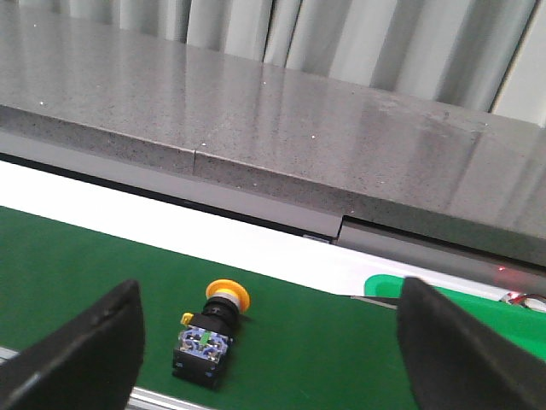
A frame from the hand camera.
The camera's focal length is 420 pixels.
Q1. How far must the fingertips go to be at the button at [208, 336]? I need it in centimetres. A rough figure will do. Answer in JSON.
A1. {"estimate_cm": 21}

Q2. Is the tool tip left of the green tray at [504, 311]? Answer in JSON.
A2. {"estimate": true}

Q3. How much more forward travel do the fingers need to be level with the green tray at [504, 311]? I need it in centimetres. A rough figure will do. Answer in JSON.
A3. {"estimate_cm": 30}

